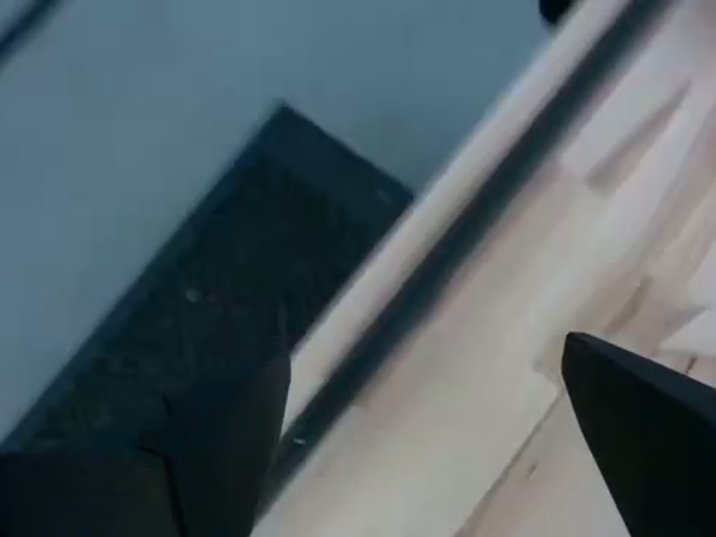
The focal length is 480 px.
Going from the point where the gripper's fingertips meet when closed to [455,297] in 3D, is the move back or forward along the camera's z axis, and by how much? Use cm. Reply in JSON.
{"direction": "forward", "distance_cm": 19.4}

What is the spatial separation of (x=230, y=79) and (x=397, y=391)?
124.6 centimetres

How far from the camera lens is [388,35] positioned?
1302mm

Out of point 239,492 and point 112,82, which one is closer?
point 239,492

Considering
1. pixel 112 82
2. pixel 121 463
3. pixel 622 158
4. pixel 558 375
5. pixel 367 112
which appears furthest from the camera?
pixel 112 82

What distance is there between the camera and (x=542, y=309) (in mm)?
296

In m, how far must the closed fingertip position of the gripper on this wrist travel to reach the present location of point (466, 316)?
0.199

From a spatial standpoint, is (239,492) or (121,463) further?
(239,492)

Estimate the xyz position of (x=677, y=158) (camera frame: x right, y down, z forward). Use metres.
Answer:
(0.209, -0.072, 0.305)

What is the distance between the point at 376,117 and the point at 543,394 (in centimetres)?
108.3

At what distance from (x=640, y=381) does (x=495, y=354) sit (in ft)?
0.731

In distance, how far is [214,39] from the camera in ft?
4.465

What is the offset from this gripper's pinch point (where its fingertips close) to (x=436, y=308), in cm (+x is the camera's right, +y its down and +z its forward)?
(3.4, 0.5, 19.4)

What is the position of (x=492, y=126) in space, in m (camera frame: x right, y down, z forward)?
(0.090, -0.094, 0.316)

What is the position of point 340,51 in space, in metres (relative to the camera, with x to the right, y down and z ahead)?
(-0.045, -0.585, 1.308)

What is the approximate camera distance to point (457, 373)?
29.4 centimetres

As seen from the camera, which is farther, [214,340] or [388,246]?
[214,340]

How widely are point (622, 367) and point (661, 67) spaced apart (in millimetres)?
323

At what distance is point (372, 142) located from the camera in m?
1.247

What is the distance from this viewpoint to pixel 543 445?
281mm

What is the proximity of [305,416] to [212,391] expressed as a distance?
8.57 inches

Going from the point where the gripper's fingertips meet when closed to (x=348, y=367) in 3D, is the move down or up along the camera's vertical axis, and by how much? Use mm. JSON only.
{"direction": "down", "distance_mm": 39}

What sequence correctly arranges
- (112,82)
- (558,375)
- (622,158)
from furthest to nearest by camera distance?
1. (112,82)
2. (622,158)
3. (558,375)

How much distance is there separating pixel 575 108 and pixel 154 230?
1171 millimetres

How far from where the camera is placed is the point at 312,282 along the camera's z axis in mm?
597

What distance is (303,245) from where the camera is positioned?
60.7cm

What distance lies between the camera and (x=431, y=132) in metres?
1.234
